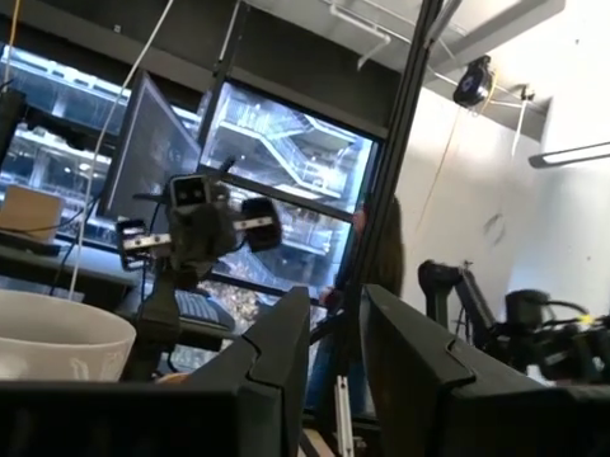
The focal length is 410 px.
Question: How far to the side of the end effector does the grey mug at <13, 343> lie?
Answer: Just about 12.8 cm left.

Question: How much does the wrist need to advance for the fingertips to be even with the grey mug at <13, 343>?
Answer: Still 4.6 cm.

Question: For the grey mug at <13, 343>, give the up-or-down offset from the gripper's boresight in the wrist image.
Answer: Estimate: 4.6 cm down.

